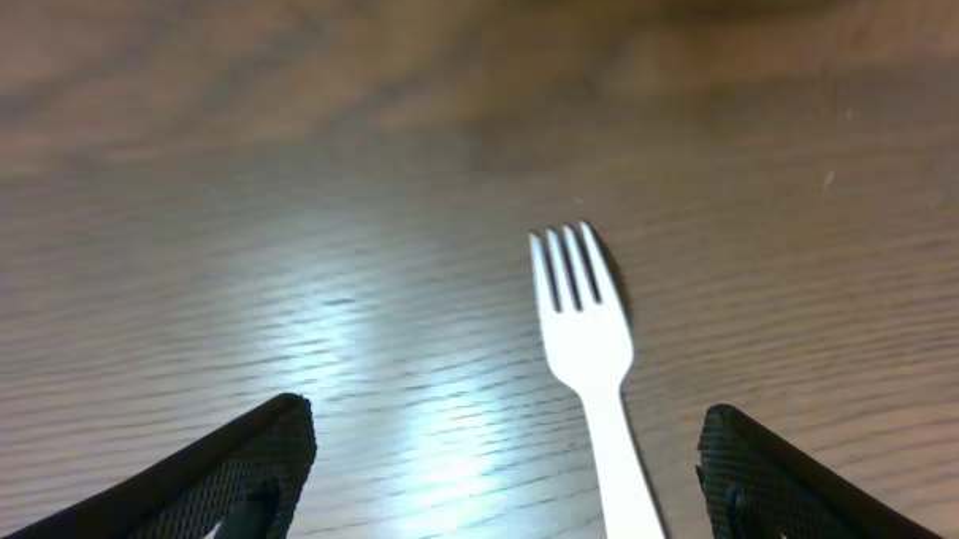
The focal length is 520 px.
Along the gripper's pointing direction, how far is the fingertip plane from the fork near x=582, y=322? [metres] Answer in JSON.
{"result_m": 0.063}
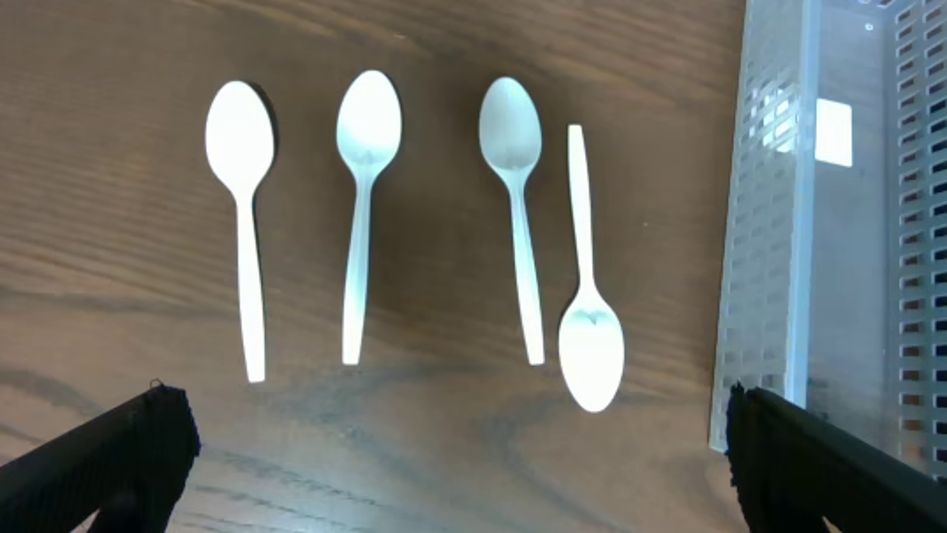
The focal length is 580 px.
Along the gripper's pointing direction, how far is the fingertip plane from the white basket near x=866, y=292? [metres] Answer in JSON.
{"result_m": 0.219}
